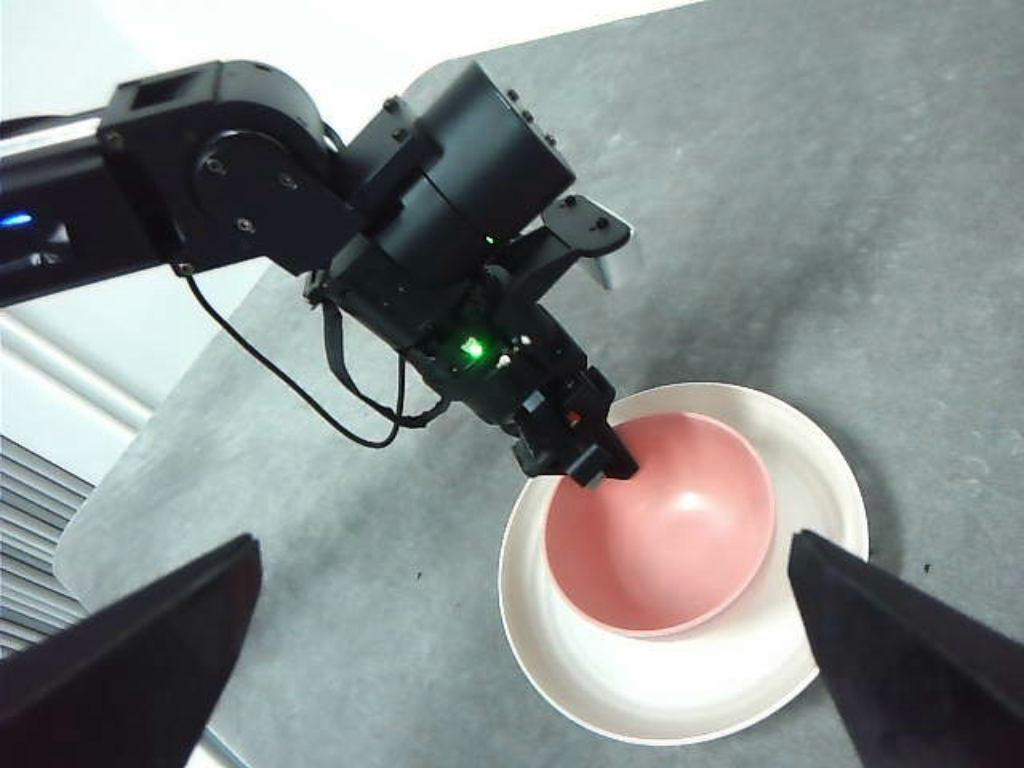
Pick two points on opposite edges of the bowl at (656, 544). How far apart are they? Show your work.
Real size ≈ 11.7 cm
Opposite edges: (578, 606), (748, 441)
Size in the image = sqrt((748 - 578)^2 + (606 - 441)^2) = 237 px
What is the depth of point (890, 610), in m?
0.09
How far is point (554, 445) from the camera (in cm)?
36.1
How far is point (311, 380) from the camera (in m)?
0.70
